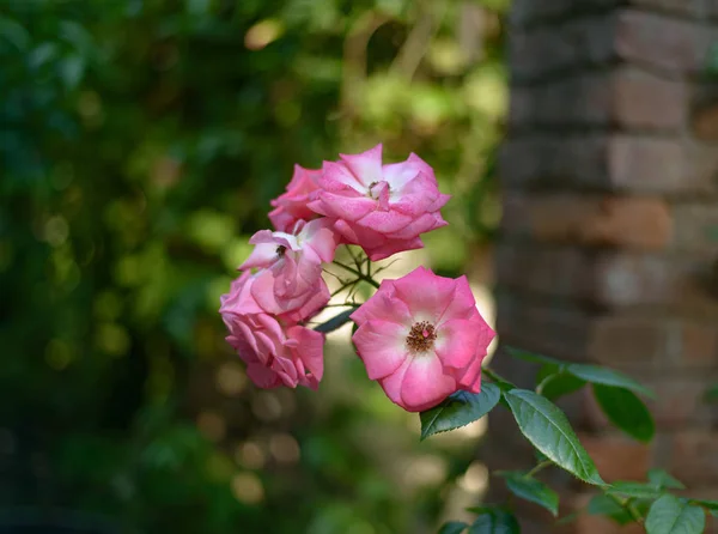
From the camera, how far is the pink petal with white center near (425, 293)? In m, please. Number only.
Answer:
0.647
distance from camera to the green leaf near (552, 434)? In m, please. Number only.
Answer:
0.644
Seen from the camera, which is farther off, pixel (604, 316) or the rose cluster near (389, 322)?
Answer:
pixel (604, 316)
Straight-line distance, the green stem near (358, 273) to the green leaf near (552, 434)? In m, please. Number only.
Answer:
0.132
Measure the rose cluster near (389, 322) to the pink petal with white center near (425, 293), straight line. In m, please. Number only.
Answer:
0.022
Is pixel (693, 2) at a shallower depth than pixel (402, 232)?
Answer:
No.
